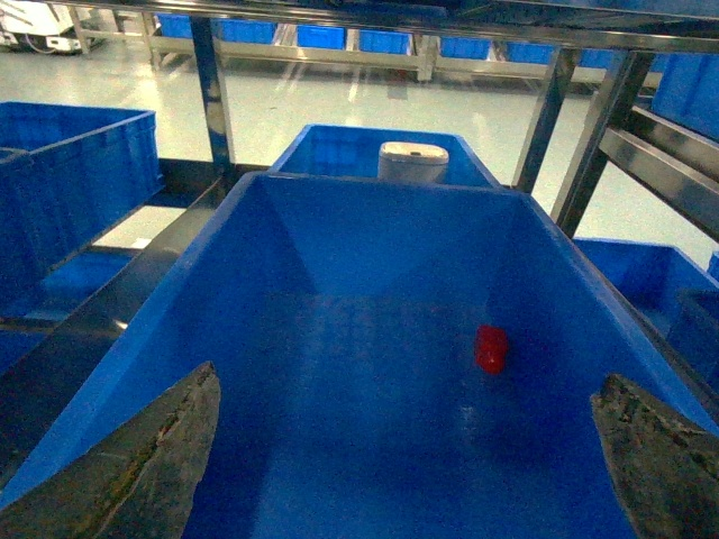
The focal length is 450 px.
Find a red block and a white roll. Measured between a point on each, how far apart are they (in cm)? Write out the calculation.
Red block: pixel (492, 347), depth ≈ 52.1 cm
White roll: pixel (411, 160), depth ≈ 82.9 cm
Difference across the image ≈ 30.6 cm
Depth difference = 82.9 - 52.1 = 30.8 cm
Distance = √(difference across the image² + depth difference²) = √(30.6² + 30.8²) = 43.4 cm
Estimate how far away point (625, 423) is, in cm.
8.9
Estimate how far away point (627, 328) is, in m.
0.332
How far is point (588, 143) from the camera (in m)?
0.904
